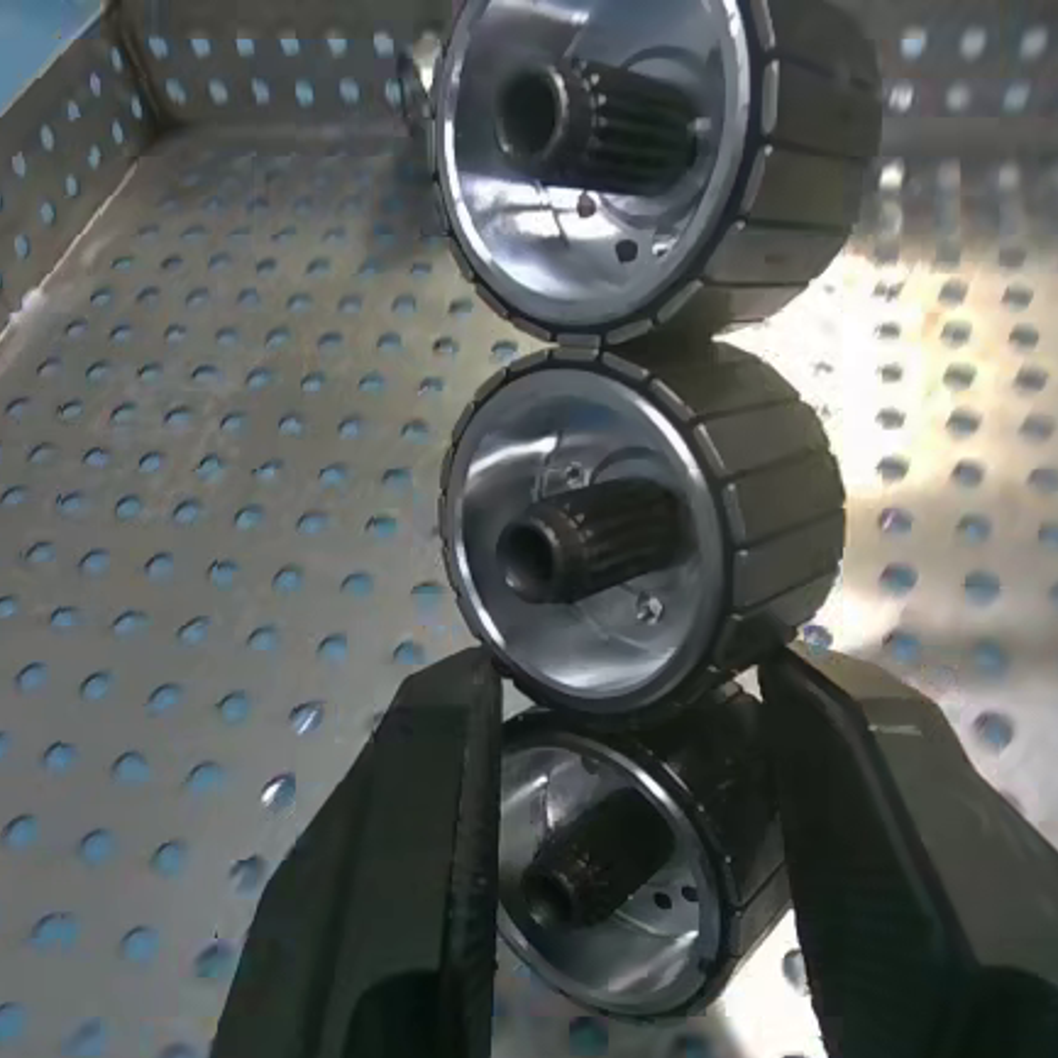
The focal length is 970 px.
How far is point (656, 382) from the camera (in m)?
0.082
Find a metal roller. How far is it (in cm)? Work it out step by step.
Pixel: (653, 164)
Edges: (436, 172), (863, 172)
Span in the image = 863 − 436 = 427 px
Real span ≈ 3.8 cm
Distance from the camera = focal length × real span ÷ span in the image = 970 × 3.8 ÷ 427 = 8.6 cm
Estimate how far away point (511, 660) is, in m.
0.095
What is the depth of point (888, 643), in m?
0.172
